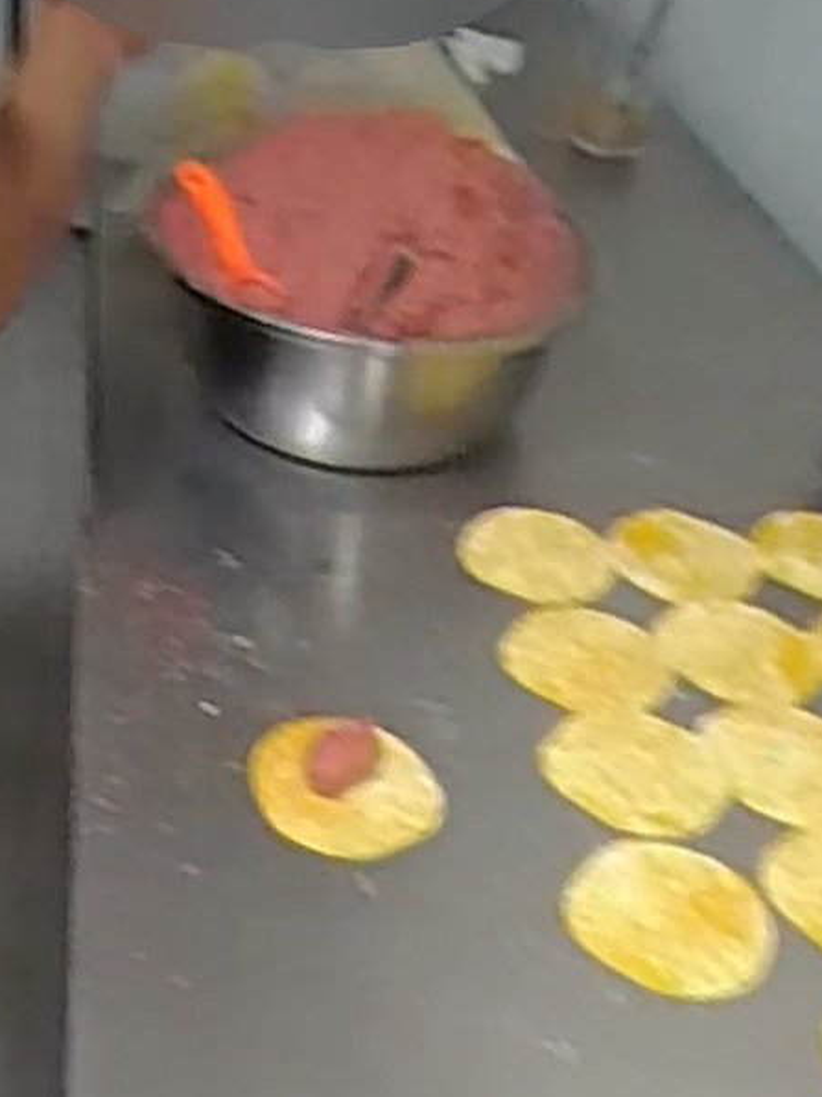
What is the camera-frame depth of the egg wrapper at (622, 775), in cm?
71.2
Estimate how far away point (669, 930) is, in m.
0.63
